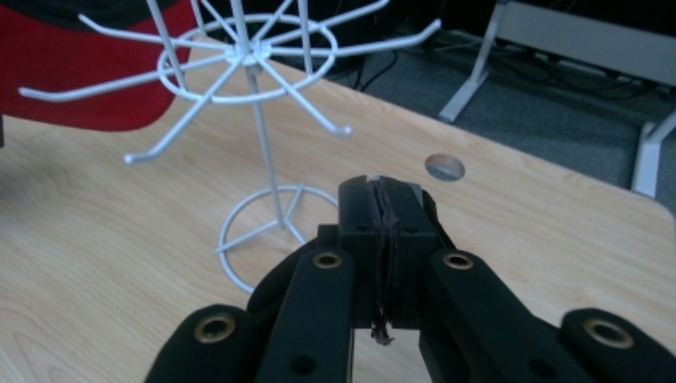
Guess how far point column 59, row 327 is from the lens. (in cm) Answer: ~29.0 cm.
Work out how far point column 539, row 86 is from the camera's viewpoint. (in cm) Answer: ~169.9 cm.
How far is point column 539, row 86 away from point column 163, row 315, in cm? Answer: ~191.4 cm.
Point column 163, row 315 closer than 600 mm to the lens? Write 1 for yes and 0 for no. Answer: 1
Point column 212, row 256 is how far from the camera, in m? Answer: ~0.340 m.
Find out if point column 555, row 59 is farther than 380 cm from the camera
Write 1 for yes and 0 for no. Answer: 0
